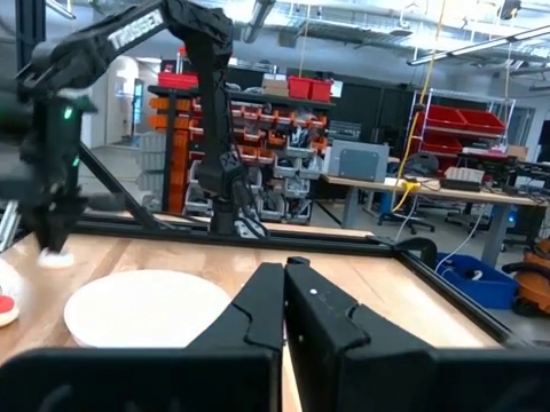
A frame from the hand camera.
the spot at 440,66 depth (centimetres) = 483
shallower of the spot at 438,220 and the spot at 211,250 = spot at 211,250
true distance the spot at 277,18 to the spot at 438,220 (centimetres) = 298
